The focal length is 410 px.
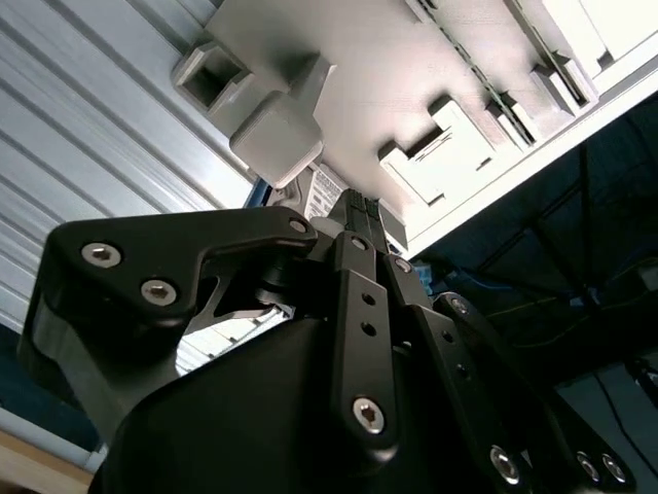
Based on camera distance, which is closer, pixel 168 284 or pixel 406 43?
pixel 168 284

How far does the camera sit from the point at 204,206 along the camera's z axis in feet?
1.13

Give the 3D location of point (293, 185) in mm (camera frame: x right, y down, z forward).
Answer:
(-20, -35, 239)

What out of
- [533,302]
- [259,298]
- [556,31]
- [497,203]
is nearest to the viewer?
[259,298]

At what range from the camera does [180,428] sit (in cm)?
5.6

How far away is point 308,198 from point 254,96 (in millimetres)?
96

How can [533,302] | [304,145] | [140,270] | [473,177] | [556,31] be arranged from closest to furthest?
[140,270] < [304,145] < [556,31] < [473,177] < [533,302]

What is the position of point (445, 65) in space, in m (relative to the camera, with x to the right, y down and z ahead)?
(0.079, -0.119, 0.269)

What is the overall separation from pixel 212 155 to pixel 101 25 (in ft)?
0.36

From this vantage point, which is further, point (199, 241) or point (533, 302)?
point (533, 302)

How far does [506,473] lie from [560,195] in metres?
1.30

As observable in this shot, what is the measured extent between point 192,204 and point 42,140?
124mm

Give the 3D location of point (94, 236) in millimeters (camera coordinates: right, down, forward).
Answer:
(-44, -2, 76)

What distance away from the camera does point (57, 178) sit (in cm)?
33.7

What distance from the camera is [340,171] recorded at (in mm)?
313

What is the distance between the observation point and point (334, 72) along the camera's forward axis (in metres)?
0.27

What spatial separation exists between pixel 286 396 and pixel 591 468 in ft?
0.20

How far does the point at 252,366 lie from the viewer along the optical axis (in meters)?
0.07

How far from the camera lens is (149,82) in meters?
0.29

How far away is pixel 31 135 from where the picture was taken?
0.32 meters

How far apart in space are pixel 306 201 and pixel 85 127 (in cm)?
20.0

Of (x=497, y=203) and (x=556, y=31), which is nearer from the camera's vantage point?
(x=556, y=31)

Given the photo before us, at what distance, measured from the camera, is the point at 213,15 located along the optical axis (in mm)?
261
